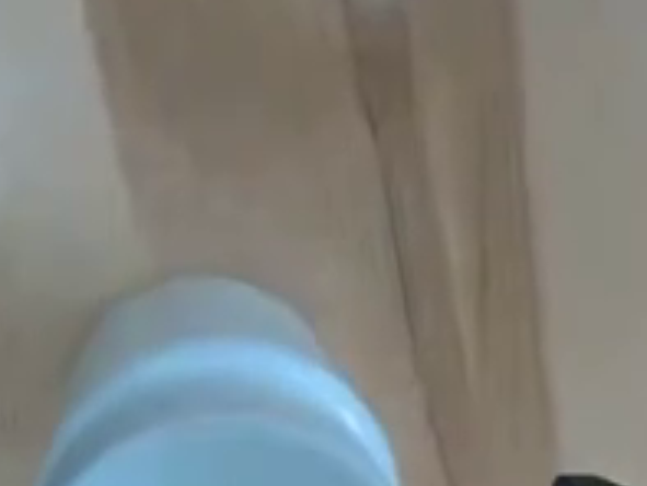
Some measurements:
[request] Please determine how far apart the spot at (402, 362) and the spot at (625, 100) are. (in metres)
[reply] 0.050 metres
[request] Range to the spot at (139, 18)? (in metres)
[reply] The spot at (139, 18) sits about 0.154 metres away.
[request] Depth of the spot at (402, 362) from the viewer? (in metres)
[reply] 0.168 metres, roughly.
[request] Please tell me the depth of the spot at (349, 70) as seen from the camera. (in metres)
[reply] I'd estimate 0.160 metres.
